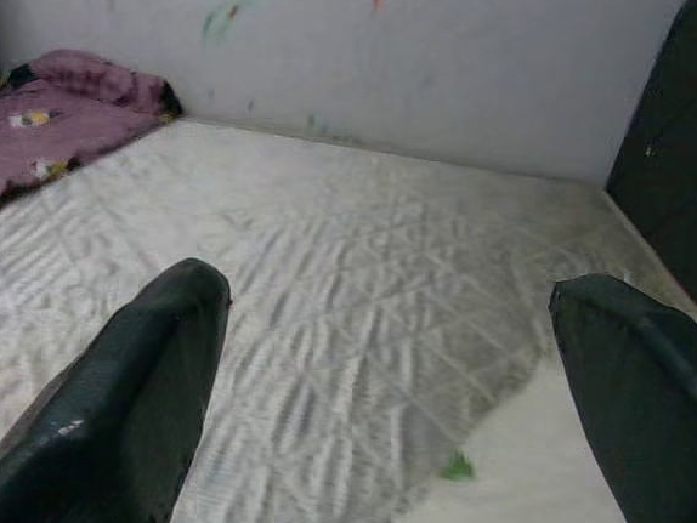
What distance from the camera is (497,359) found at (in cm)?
70.8

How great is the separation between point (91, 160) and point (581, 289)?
48.75 inches

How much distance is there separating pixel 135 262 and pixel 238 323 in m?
0.23

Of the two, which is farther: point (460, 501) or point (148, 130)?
point (148, 130)

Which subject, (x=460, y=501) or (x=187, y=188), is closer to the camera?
(x=460, y=501)

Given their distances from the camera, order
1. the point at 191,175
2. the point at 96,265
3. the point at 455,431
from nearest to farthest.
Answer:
the point at 455,431, the point at 96,265, the point at 191,175

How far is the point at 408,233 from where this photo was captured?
100.2 cm

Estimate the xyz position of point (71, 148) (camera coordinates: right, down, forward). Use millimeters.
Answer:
(-624, -254, 1118)

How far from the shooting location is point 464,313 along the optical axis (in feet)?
2.60

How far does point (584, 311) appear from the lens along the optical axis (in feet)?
0.29

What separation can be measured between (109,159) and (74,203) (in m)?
0.23

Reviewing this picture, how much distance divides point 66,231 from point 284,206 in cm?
40.4

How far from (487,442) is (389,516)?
131 mm

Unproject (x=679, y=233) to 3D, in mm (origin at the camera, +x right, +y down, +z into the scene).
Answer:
(651, -55, 967)

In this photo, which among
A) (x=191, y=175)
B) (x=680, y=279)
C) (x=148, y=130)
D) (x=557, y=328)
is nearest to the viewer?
(x=557, y=328)

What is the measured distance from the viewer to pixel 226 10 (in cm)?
132.9

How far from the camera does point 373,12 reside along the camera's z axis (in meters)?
1.27

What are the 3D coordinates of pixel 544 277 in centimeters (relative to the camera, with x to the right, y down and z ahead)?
(36.5, 3.0, 91.7)

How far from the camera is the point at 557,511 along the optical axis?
35.4 centimetres

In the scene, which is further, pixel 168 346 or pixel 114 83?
pixel 114 83

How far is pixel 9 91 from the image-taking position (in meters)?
1.41

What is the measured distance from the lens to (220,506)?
47.5 centimetres
